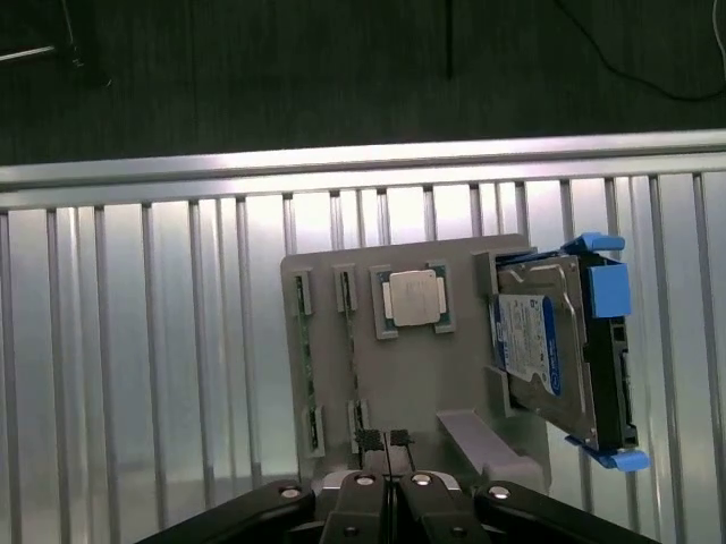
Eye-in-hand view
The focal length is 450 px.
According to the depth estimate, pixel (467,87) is 49.4 inches from the camera.
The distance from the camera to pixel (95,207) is 14.7 inches.
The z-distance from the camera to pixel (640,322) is 15.2 inches.
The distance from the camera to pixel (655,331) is 15.3 inches.
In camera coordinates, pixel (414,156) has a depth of 15.1 inches.
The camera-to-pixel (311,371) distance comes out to 14.3 inches.
